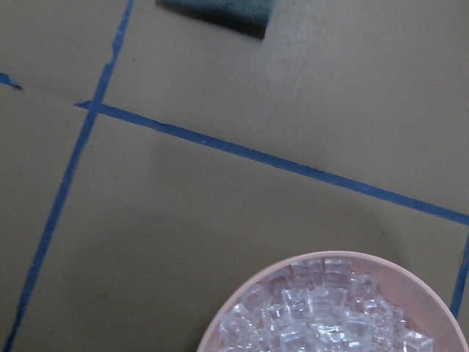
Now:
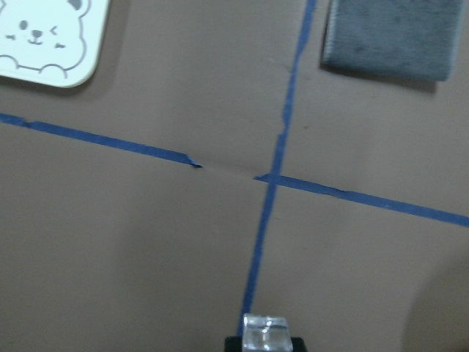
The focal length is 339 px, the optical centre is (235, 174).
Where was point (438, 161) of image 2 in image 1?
[259, 105]
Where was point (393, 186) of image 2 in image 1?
[212, 125]
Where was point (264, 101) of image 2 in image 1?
[96, 29]
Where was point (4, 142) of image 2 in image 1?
out of view
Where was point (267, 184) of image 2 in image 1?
[87, 111]
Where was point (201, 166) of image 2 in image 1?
[21, 89]
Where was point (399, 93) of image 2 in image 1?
[228, 36]
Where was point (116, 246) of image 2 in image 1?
out of view
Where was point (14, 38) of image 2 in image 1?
out of view
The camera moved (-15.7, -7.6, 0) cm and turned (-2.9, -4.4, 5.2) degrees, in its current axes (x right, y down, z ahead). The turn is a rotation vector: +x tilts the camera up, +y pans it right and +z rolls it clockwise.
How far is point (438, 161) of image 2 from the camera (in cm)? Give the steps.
In image 1: (259, 105)
Lens distortion: small
Without the rotation = (259, 105) rotated by (2.9, 4.4, -5.2) degrees = (278, 83)
Parallax in x = 278 − 438 = -160 px
Pixels from centre = 278 − 235 = 43 px
Depth = (focal length × move right − pixels from centre × move ahead) / parallax = (339 × (-15.7) − 43 × 0) / (-160) = (-5322.3 − 0) / (-160) = -5322.3 / (-160) = 33.3 cm
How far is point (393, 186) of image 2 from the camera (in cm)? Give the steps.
In image 1: (212, 125)
Lens distortion: small
Without the rotation = (212, 125) rotated by (2.9, 4.4, -5.2) degrees = (233, 109)
Parallax in x = 233 − 393 = -160 px
Pixels from centre = 233 − 235 = -2 px
Depth = (focal length × move right − pixels from centre × move ahead) / parallax = (339 × (-15.7) − (-2) × 0) / (-160) = (-5322.3 − 0) / (-160) = -5322.3 / (-160) = 33.3 cm
